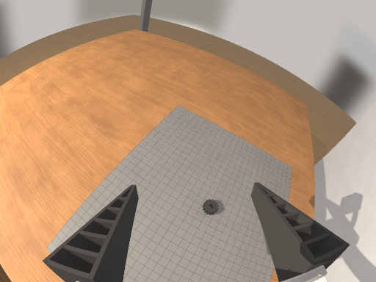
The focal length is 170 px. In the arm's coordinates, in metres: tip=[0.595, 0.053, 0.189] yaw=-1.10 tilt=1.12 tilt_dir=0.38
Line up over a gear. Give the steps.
Gear: pixel (211, 204)
Spot straight below the gripper: (172, 226)
Offset right in the image ~ 0.056 m
Offset up in the image ~ 0.035 m
Image right, in the arm's axes = (cos(yaw), sin(yaw)) = (cos(-1.10), sin(-1.10)) = (0.454, -0.891)
Image up, in the arm's axes = (-sin(yaw), cos(yaw)) = (0.891, 0.454)
Move = offset right * image right + offset up * image up = 0.056 * (0.454, -0.891) + 0.035 * (0.891, 0.454) = (0.057, -0.034) m
New position = tip + move = (0.595, 0.053) + (0.057, -0.034) = (0.652, 0.019) m
Distance to move = sqrt(0.057**2 + (-0.034)**2) = 0.066 m
Lined up to begin with (within 0.02 m)? 0.066 >= 0.02, so no
